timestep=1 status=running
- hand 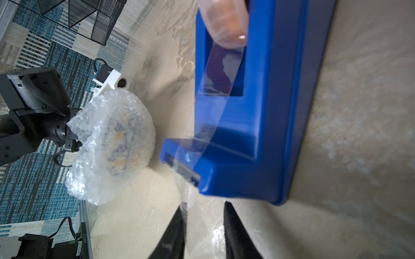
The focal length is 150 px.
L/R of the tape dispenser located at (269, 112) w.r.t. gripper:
right
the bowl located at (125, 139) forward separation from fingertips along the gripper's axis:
8.9 centimeters
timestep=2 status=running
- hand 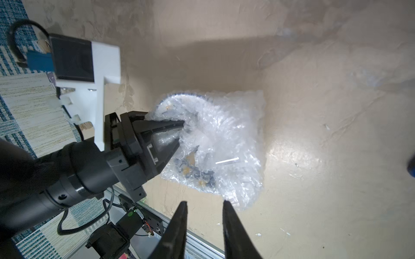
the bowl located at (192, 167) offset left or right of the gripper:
1.7 centimeters to the left
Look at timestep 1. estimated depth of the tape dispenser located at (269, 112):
6.6 centimeters
